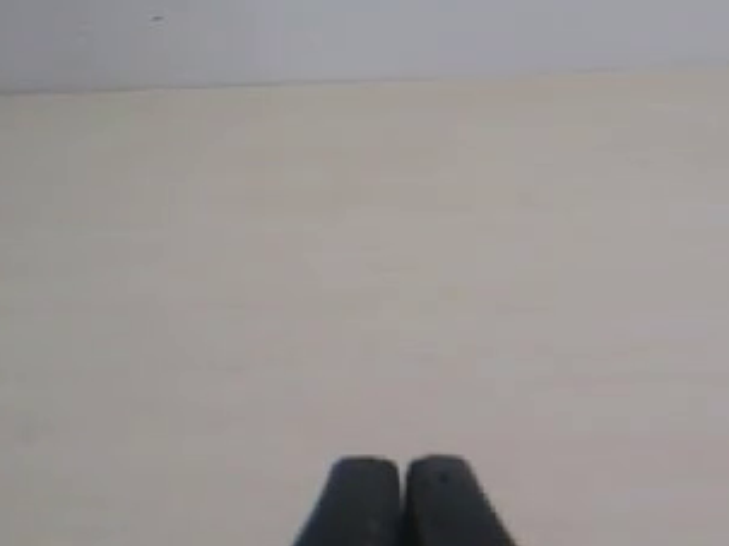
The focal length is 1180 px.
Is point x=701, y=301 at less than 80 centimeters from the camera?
yes
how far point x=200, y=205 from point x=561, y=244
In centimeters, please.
The distance is about 17.4 centimeters.
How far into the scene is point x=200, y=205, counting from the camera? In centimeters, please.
Maybe 57.5 centimeters.
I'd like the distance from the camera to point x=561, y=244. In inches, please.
Somewhere near 21.1 inches.
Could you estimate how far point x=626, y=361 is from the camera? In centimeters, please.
About 46.1 centimeters from the camera.
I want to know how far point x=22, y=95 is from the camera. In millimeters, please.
I'd say 688 millimeters.
